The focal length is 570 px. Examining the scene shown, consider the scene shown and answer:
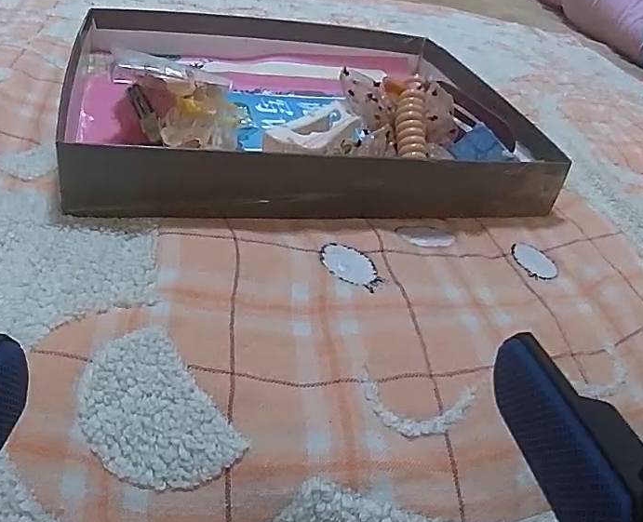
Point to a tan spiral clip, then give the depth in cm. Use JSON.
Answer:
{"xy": [412, 130], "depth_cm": 33.5}

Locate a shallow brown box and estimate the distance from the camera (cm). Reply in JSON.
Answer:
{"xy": [305, 189], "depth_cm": 28.7}

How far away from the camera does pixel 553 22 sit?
96.4cm

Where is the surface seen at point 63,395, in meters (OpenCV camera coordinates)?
(-0.085, 0.048, 0.177)

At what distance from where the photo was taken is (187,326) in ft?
0.711

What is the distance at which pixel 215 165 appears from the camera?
0.865 feet

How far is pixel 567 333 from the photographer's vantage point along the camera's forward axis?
25.8cm

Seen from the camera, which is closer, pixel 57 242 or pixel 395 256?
pixel 57 242

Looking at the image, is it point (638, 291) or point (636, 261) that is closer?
point (638, 291)

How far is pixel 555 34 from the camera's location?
2.793ft

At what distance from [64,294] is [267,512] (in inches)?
4.61

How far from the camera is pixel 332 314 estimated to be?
24.0 centimetres

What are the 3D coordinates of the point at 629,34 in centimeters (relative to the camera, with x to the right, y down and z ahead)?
(54.7, -36.7, 83.7)

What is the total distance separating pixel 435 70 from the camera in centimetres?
48.6

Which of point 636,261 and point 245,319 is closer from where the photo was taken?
point 245,319

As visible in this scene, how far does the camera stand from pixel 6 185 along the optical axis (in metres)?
0.262

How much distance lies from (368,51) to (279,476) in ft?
1.341

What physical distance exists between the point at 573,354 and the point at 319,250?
0.431 feet

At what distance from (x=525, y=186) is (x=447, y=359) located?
0.508 ft
